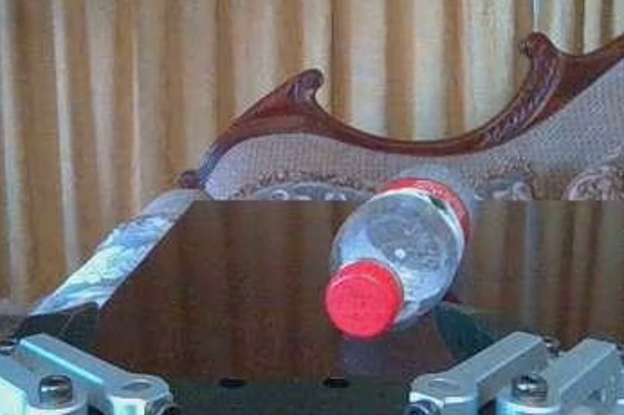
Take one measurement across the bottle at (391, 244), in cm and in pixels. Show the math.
True span ≈ 6.4 cm
Edge pixels: (356, 209), (443, 296)
Apparent span = sqrt((443 - 356)^2 + (296 - 209)^2) = 123 px
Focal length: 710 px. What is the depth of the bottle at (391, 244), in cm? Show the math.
Distance from the camera = focal length * true span / apparent span = 710 * 6.4 / 123 = 36.9 cm
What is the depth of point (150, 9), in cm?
235.4
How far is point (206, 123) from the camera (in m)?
2.39
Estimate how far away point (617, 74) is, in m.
1.72
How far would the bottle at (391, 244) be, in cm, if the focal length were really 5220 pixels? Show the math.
Distance from the camera = focal length * true span / apparent span = 5220 * 6.4 / 123 = 271.6 cm
